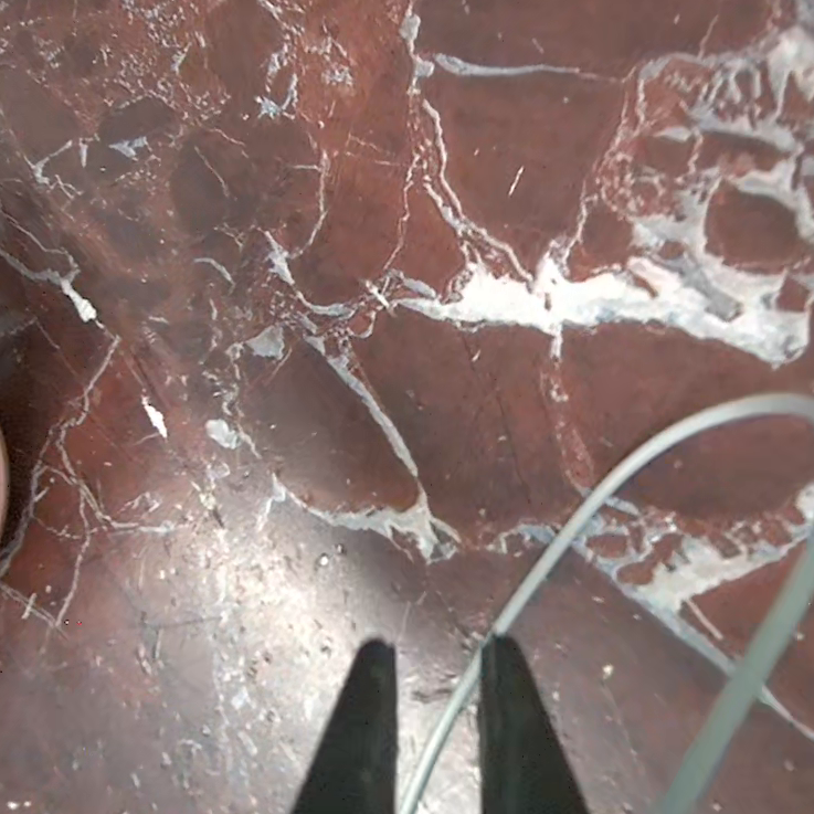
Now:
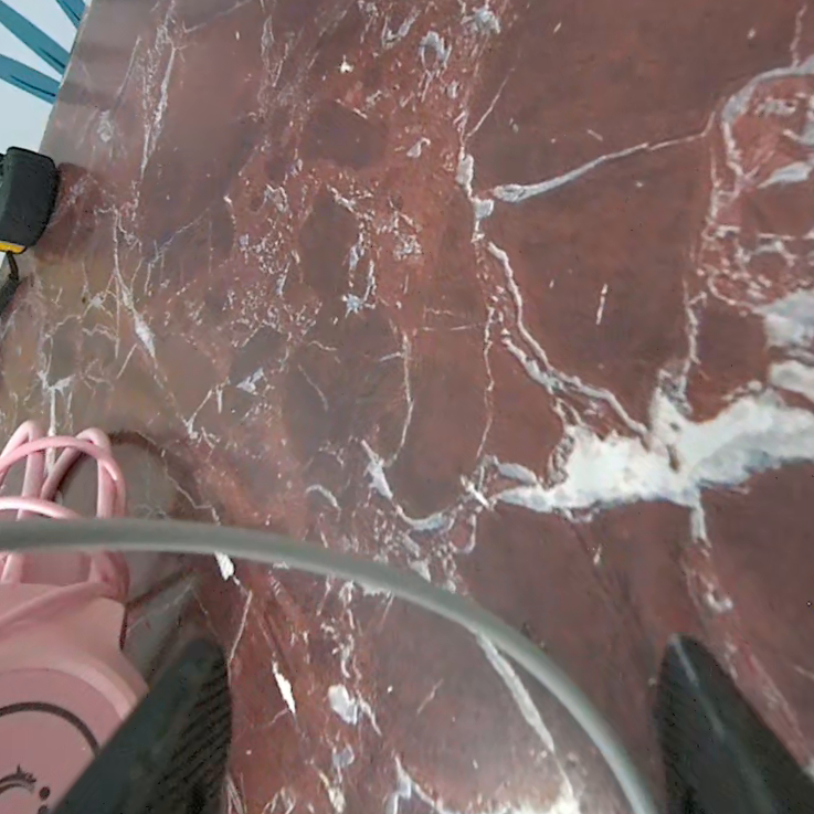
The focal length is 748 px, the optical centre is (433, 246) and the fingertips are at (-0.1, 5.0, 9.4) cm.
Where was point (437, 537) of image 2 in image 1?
[336, 321]
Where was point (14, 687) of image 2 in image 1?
out of view
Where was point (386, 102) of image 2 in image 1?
out of view
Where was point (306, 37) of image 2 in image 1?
out of view
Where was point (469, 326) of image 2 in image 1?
[393, 163]
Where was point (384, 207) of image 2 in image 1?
[317, 28]
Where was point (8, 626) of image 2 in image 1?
out of view
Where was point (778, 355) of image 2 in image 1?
[636, 251]
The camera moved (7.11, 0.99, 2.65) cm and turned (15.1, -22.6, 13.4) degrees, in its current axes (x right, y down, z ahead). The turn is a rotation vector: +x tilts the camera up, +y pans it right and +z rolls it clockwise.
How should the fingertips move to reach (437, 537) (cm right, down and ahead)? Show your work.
Same point in image 1: (336, 321)
Lens distortion: small
With the camera's turn undone = (336, 321) rotated by (-15.1, 22.6, -13.4) degrees = (687, 524)
Parallax in x = 687 - 437 = 250 px
Pixels from centre = 687 - 433 = 254 px
Depth = (focal length * move right - pixels from centre * move ahead) / parallax = (748 * 7.11 - 254 * 2.65) / 250 = (5318.28 - 673.1) / 250 = 4645.18 / 250 = 18.6 cm
Right of the camera ≈ 0.1 cm
Down from the camera ≈ 6.8 cm
From the fingertips = (right, down, depth) - fingertips = (0.1, 6.8, 18.6) - (-0.1, 5.0, 9.4) = (0.2, 1.8, 9.2) cm
If I closed now, would that point be between the fingertips? no
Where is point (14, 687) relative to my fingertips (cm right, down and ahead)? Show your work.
Same point in image 1: out of view, so can't triangulate
Depth ≈ 22.4 cm
Right of the camera ≈ -12.6 cm
Down from the camera ≈ 12.4 cm
From the fingertips = (right, down, depth) - fingertips = (-12.6, 12.4, 22.4) - (-0.1, 5.0, 9.4) = (-12.5, 7.4, 13.0) cm
If I closed now, would that point be between the fingertips? no
